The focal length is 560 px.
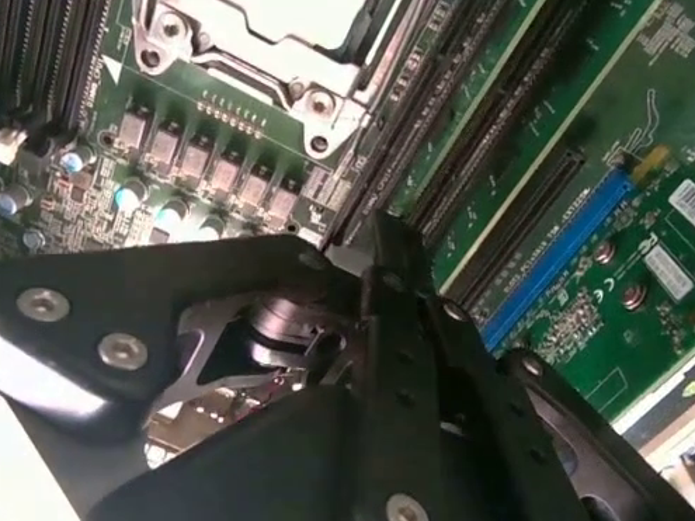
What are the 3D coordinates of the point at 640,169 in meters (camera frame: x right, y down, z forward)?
(0.087, -0.027, 0.164)

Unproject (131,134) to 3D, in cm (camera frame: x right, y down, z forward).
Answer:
(-6.7, -3.9, 17.2)

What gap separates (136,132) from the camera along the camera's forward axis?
0.562 ft

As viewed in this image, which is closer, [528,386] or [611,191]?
[528,386]

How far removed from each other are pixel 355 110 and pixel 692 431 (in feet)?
0.558

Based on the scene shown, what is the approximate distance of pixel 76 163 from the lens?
177mm

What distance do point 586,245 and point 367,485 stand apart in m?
0.132

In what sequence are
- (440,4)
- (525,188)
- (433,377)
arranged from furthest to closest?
1. (525,188)
2. (440,4)
3. (433,377)

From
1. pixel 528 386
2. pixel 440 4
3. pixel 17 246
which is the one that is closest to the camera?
pixel 528 386

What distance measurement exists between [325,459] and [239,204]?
0.125m

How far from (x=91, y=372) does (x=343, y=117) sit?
119mm

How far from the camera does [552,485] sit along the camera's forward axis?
0.081m

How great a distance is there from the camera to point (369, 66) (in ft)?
0.522

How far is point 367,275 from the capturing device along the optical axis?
12.4cm

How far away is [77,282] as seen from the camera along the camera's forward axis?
0.081 m

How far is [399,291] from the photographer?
12.3 cm

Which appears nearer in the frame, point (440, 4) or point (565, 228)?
point (440, 4)

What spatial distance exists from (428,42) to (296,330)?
93 mm

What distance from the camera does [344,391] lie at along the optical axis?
9.1 cm

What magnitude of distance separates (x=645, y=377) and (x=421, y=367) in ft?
0.215

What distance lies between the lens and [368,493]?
6.5 centimetres

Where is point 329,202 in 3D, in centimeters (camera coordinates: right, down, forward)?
(-0.6, -1.9, 18.6)

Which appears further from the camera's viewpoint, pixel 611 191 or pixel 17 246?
pixel 17 246
